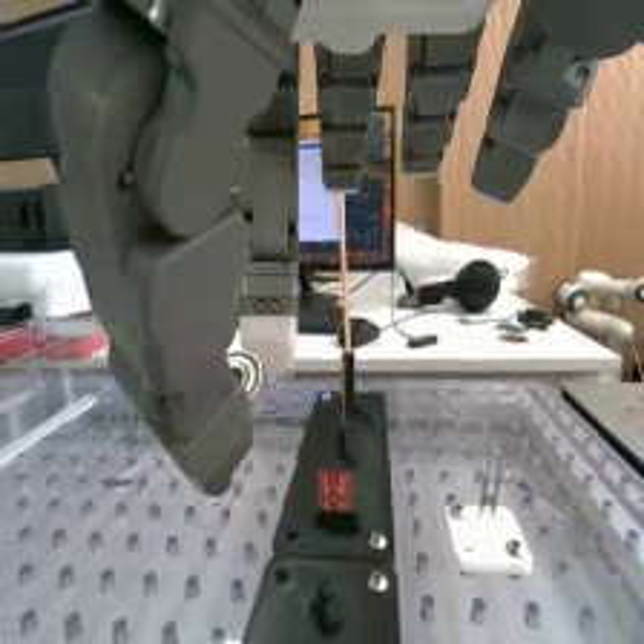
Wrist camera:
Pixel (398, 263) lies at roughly 109.0 centimetres from the camera.
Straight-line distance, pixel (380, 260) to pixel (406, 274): 11.5 centimetres.
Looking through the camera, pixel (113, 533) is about 24.3 centimetres away.
